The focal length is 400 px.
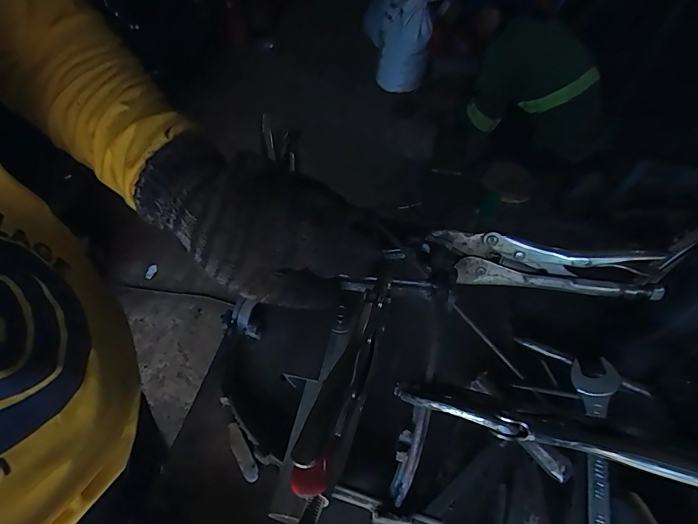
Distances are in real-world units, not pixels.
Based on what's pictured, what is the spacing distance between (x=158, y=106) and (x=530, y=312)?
402mm

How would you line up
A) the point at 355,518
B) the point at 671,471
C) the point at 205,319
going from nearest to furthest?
1. the point at 671,471
2. the point at 355,518
3. the point at 205,319

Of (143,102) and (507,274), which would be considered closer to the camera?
(143,102)

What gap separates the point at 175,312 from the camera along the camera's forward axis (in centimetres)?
137.5

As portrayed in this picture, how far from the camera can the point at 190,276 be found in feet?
4.766

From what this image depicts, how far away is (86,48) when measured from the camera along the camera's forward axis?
0.901 feet

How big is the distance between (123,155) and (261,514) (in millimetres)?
273

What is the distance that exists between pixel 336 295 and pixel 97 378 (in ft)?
0.590

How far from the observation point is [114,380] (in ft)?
0.999

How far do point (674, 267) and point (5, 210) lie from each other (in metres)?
0.472

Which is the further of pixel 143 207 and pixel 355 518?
pixel 355 518

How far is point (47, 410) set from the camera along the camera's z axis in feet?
0.810

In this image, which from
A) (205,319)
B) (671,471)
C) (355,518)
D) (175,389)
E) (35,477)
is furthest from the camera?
(205,319)

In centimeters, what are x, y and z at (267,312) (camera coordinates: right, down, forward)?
(-7.8, 4.9, 38.2)

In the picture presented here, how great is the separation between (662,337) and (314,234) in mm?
312

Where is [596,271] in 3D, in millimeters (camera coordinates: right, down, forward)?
(185, 7, 297)

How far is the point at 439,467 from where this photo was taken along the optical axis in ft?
1.056

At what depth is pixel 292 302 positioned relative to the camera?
0.902 ft

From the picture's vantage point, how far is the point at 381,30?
7.114 ft

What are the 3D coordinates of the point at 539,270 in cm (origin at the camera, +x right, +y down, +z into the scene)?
(14.8, 0.7, 31.0)

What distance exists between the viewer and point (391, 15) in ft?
6.725

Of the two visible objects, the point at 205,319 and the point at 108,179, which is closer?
the point at 108,179

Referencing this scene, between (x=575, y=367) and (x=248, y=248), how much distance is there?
1.028 ft
